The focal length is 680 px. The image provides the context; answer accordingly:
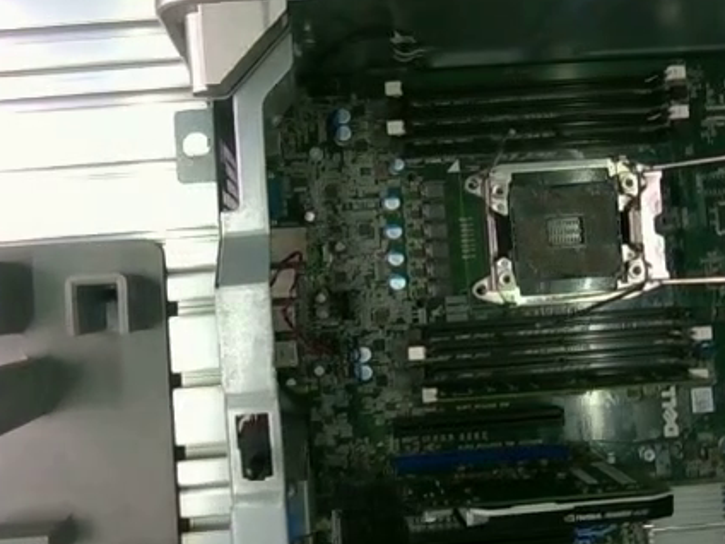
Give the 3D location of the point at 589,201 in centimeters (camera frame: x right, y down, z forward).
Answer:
(12.0, -3.8, 36.5)

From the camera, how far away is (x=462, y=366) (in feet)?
1.176

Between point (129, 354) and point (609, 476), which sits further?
point (129, 354)

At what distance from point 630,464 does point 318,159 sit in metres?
0.232

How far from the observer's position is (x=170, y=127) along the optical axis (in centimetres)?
37.1

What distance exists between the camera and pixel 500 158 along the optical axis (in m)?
0.364

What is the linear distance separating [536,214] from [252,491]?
22.4 cm

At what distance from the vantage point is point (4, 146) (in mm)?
364

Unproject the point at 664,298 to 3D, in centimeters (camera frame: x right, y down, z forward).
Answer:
(16.2, 1.4, 37.0)

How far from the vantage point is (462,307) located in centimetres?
36.2

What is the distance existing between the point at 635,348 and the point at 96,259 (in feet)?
0.963

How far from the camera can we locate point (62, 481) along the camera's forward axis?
359 mm

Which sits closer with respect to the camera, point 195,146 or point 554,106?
point 195,146

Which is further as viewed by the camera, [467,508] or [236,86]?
[467,508]

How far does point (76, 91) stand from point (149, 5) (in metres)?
0.064

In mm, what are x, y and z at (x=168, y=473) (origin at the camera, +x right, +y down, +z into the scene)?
(-105, 109, 363)

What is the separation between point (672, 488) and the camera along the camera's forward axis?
0.360 meters

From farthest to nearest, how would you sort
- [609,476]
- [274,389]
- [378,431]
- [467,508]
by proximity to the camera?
[378,431] > [609,476] > [467,508] > [274,389]

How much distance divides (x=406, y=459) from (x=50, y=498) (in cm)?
19.3

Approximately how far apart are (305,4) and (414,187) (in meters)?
0.158

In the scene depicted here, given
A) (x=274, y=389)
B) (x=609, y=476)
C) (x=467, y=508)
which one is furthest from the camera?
(x=609, y=476)

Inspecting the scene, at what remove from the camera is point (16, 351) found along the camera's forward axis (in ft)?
1.173

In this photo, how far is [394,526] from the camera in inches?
5.73
